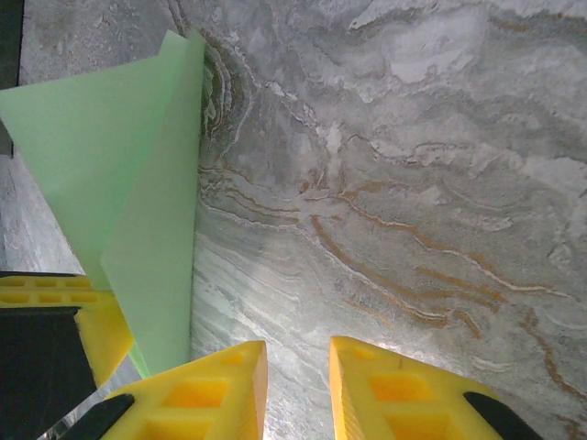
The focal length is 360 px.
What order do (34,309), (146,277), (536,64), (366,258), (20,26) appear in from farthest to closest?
(20,26) > (146,277) > (34,309) > (366,258) > (536,64)

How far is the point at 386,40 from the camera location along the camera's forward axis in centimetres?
9.9

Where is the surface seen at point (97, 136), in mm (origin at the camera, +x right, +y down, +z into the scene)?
(-81, -35, 147)

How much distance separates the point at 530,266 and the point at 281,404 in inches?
4.30

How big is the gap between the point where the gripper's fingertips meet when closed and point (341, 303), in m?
0.031

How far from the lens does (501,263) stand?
0.281 ft

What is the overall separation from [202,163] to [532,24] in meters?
0.131

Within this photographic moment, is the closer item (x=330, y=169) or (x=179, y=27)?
(x=330, y=169)

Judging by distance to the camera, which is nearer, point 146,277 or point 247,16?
point 247,16

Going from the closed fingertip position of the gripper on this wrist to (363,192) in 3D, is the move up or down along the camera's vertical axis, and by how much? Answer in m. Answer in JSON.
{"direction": "up", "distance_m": 0.044}

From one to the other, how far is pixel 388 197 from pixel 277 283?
0.192 ft

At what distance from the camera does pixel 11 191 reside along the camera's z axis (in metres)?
0.472

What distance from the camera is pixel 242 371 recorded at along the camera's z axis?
7.2 centimetres

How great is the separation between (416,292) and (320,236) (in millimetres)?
37

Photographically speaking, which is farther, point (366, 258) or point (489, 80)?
point (366, 258)

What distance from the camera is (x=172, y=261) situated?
0.167m

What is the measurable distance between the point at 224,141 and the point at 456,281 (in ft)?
0.348

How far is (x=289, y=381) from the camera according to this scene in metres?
0.141

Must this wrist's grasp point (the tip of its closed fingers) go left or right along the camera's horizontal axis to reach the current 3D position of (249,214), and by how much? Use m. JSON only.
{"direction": "left", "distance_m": 0.019}

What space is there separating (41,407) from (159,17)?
0.179 m

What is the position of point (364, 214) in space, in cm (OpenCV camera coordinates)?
(2.1, -0.2, 11.0)

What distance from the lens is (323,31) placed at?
11.3 centimetres

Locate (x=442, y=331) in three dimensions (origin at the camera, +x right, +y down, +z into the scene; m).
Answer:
(0.040, 0.030, 0.097)

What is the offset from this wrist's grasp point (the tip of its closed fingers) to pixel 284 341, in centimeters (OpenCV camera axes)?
(-0.5, 1.2, 4.7)

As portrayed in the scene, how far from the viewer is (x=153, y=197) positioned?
0.150 meters

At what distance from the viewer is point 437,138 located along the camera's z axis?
93 millimetres

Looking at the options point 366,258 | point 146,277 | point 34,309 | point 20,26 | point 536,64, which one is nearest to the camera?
point 536,64
